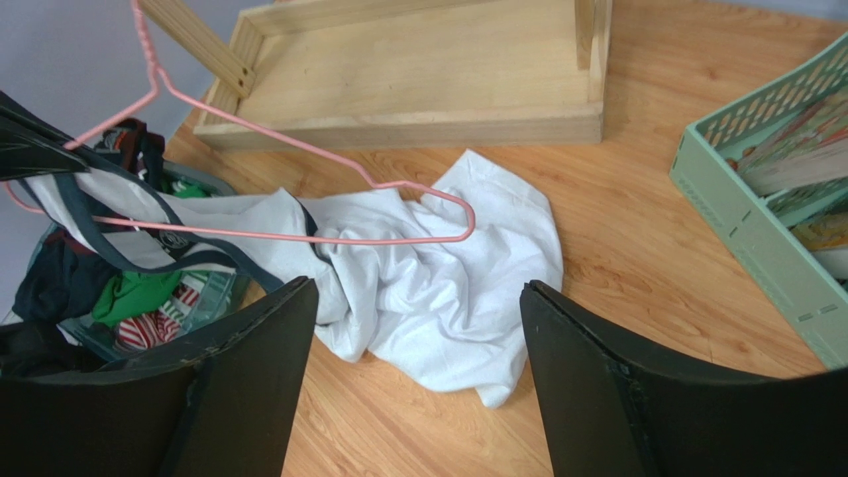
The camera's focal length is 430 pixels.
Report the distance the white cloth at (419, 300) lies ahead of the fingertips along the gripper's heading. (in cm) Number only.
13.3
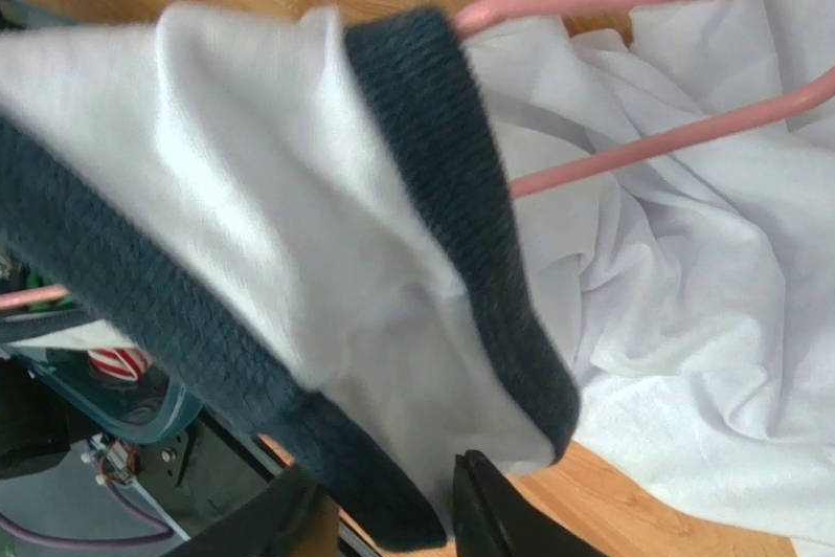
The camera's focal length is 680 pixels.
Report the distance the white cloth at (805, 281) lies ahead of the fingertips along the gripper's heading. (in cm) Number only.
10.4
